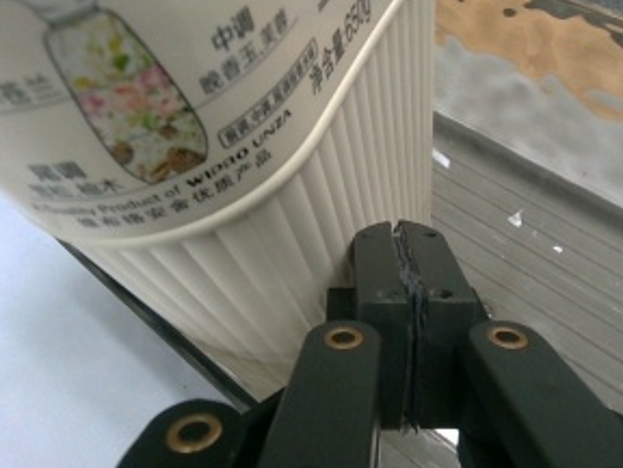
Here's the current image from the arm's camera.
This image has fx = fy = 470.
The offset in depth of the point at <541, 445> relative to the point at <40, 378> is -13.8 cm.
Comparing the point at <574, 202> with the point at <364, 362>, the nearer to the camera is the point at <364, 362>.
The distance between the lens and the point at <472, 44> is 17.9 cm.
